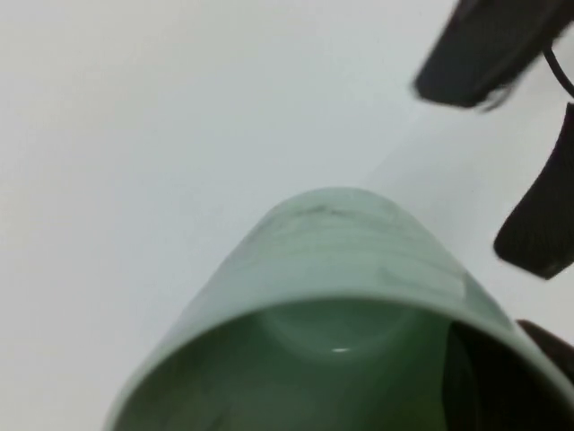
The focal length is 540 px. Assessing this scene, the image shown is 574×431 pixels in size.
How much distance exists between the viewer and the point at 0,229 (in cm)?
36.8

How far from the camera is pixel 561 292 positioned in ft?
1.15

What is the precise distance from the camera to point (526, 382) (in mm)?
87

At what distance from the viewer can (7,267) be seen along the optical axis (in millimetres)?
374
